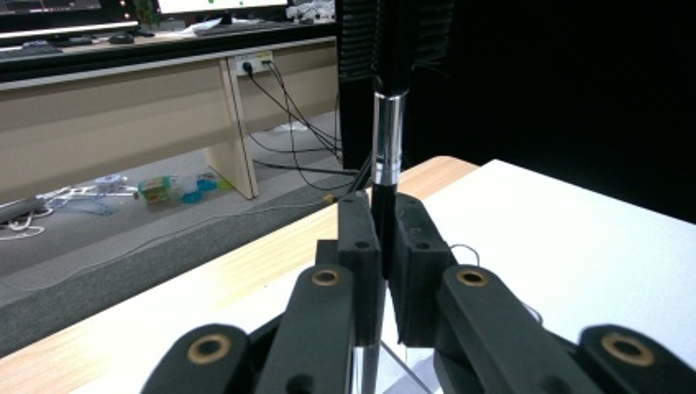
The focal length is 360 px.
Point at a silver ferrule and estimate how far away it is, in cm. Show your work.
Pixel: (388, 123)
Endpoints: (385, 185), (390, 98)
Span in pixels = sqrt((390 - 385)**2 + (185 - 98)**2) = 87 px
Real span ~ 2.2 cm
Depth = focal length * real span / span in pixels = 360 * 2.2 / 87 = 9.1 cm
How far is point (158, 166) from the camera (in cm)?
225.3
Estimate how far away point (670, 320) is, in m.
0.289
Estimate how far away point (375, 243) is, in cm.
8.2
